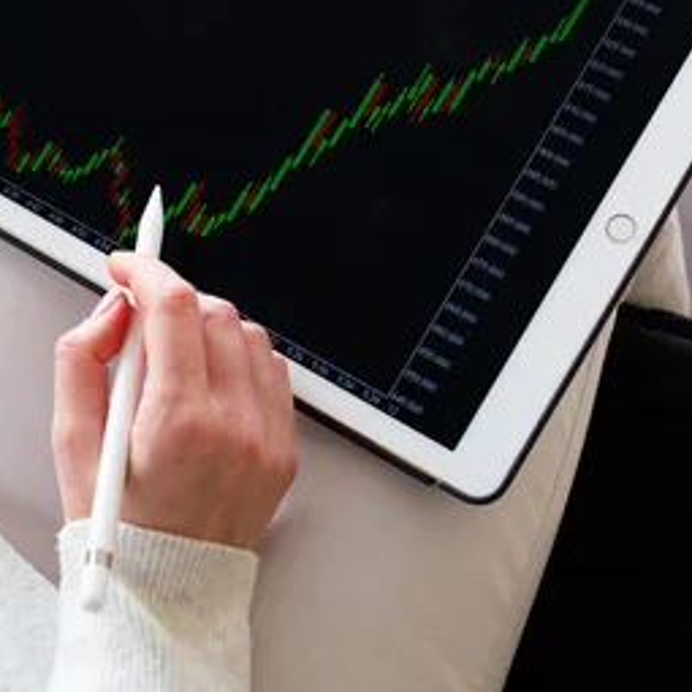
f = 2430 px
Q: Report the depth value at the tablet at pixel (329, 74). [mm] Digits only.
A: 1009
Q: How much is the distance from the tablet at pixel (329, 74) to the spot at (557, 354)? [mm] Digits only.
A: 149
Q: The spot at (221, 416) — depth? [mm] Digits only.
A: 942
